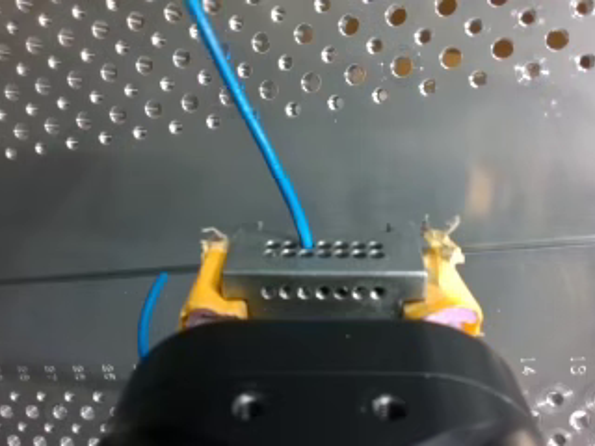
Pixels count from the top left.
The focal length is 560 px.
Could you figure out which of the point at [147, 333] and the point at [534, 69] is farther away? The point at [147, 333] lies farther out.
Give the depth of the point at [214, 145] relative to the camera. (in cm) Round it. Somewhere near 28 cm.
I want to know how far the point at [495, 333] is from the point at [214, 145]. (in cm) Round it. I get 16 cm.
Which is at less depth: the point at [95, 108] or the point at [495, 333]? That's the point at [495, 333].
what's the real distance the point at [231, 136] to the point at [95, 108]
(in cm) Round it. That's roughly 8 cm.
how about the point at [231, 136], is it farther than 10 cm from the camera Yes
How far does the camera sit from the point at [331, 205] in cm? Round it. Roughly 27 cm.
